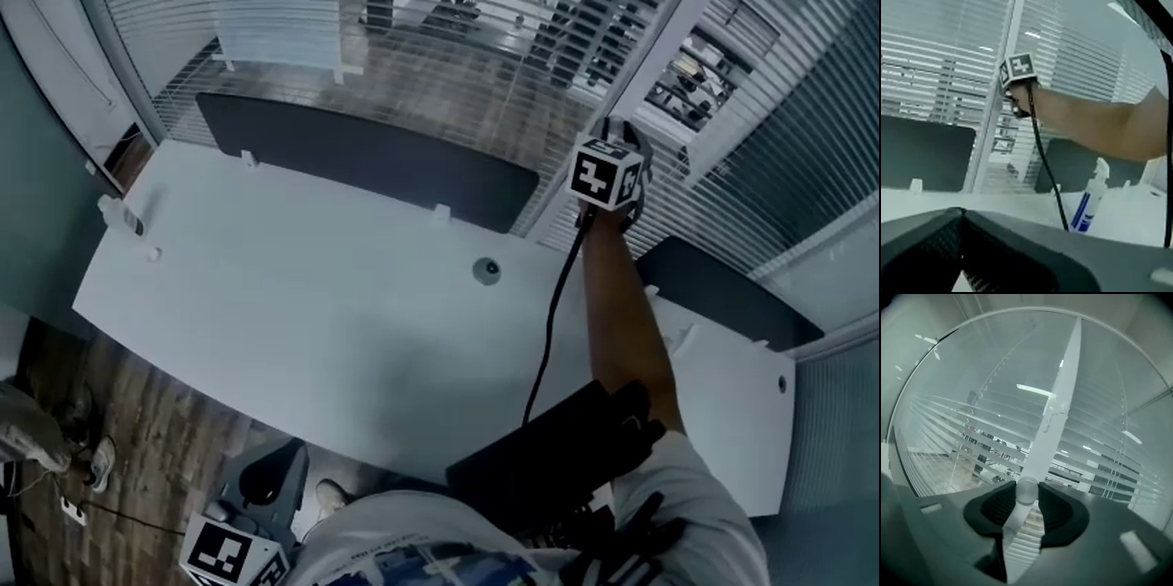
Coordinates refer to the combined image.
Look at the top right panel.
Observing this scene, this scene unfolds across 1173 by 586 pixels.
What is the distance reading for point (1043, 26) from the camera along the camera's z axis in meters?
0.706

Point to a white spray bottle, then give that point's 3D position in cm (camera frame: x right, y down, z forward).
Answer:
(1085, 206), at (19.2, 19.4, 72.0)

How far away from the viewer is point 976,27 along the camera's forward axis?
1.929ft

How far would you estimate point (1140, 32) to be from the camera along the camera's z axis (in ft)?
3.234

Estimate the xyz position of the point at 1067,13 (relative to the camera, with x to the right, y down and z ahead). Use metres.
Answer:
(0.179, -0.489, 0.739)

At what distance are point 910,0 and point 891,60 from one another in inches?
7.41

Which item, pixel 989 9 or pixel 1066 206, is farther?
pixel 1066 206

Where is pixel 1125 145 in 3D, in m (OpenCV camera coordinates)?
(0.176, 0.002, 0.392)

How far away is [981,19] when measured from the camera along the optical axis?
0.586 metres

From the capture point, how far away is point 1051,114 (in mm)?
478

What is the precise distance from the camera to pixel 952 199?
2.261 feet

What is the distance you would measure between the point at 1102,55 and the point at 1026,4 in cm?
41.4

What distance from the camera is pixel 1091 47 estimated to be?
0.844 m

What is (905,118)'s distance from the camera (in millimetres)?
541

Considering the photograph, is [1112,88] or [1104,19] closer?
[1104,19]

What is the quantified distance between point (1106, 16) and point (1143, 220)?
0.885 meters

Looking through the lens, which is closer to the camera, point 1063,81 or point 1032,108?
point 1032,108

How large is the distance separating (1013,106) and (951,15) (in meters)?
0.340
